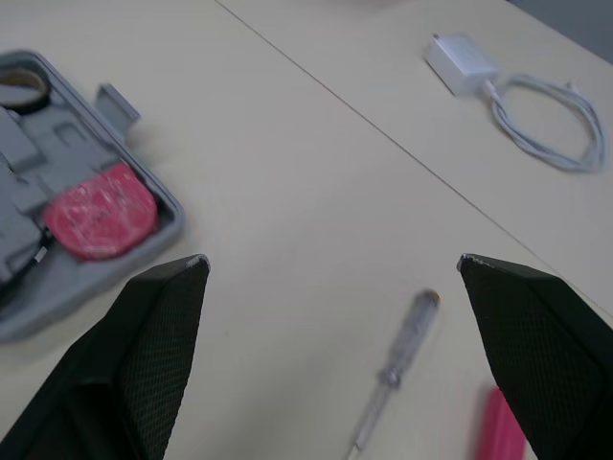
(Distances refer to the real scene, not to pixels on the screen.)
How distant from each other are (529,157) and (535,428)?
1.192 ft

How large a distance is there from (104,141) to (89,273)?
0.327 feet

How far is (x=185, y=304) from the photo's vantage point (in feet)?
0.278

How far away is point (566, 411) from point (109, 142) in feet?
0.909

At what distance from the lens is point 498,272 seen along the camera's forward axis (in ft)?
0.273

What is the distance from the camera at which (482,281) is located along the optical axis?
9.1 cm

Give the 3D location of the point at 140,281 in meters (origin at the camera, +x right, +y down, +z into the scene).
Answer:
(-0.034, 0.010, 0.075)

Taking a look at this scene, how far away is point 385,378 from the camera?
0.224 meters

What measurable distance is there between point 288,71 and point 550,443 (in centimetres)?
35.8

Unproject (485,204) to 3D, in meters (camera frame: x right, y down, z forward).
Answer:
(0.155, -0.024, 0.323)

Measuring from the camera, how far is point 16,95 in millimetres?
267

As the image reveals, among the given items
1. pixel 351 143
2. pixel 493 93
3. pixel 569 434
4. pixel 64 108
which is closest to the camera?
pixel 569 434

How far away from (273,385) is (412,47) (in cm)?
39.7

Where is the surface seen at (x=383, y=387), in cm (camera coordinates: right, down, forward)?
(4.6, 9.3, 22.1)

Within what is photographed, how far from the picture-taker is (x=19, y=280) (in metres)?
0.202

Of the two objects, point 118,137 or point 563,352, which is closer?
point 563,352

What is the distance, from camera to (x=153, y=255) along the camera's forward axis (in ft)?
0.743

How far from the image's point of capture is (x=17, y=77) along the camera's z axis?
0.895ft

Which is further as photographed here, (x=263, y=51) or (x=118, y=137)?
(x=263, y=51)

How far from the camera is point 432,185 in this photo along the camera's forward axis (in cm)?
32.2

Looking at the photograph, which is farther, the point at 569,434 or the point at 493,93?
the point at 493,93

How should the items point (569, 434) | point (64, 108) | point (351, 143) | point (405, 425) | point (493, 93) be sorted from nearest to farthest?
point (569, 434)
point (405, 425)
point (64, 108)
point (351, 143)
point (493, 93)

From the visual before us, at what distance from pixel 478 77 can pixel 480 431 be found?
0.343 meters
